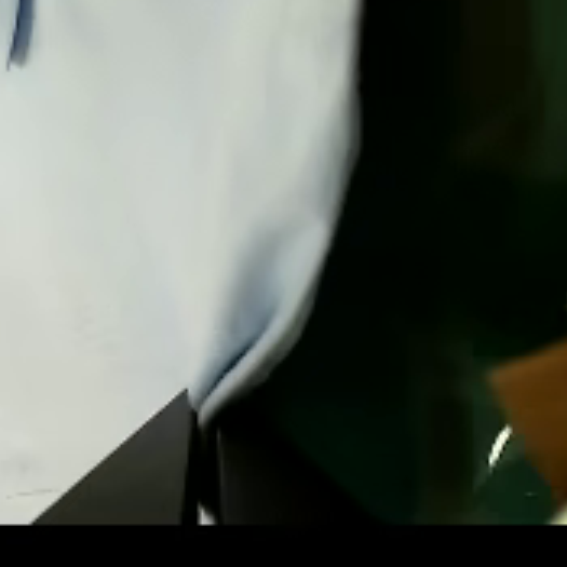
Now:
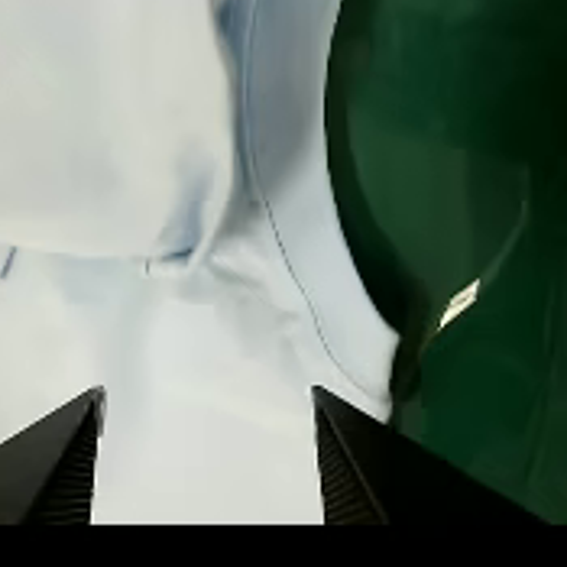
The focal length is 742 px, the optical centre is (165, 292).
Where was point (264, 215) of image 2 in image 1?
moved
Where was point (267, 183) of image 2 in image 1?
moved
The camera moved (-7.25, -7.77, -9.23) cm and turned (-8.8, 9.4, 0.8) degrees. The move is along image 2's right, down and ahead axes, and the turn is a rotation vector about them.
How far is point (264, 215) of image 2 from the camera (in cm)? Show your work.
In image 1: it moved, so can't triangulate
Depth ~ 28.1 cm
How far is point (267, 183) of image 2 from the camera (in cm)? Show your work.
In image 1: it moved, so can't triangulate
Depth ~ 27.3 cm
